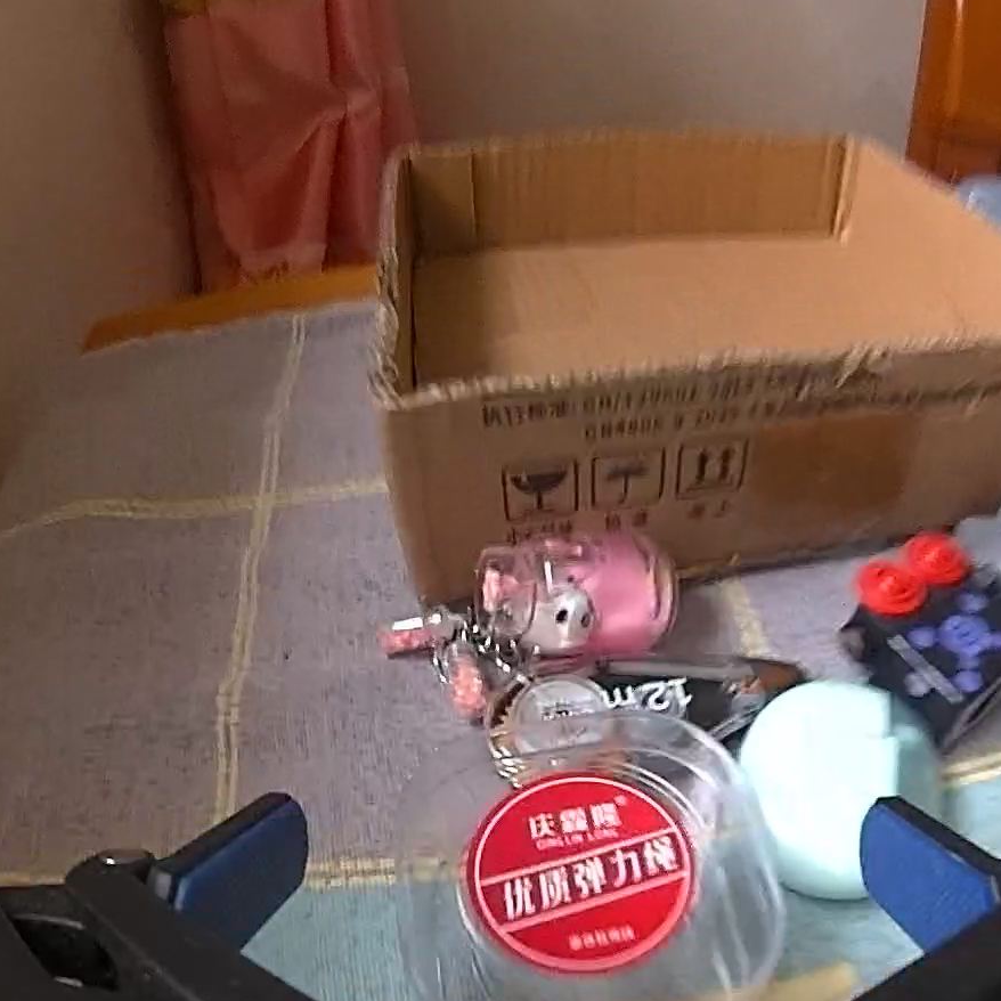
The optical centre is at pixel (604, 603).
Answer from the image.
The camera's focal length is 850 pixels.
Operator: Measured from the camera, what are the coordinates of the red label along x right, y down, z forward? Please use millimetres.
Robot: (-1, 53, 160)
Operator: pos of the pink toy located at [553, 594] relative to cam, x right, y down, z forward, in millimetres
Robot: (-8, -2, 227)
